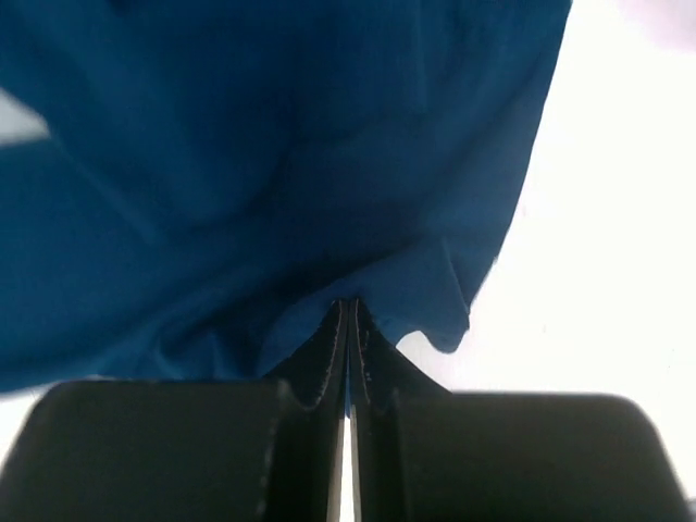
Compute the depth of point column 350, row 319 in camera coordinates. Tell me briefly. I'd say 12.4cm.
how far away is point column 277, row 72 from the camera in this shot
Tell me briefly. 18.5cm or so.
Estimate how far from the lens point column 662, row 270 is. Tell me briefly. It's about 24.1cm away.
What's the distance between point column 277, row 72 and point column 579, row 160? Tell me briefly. Best guess: 15.2cm.
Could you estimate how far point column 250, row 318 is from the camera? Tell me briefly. Close to 21.9cm.
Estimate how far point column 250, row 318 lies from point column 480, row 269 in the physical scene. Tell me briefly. It comes to 12.4cm.
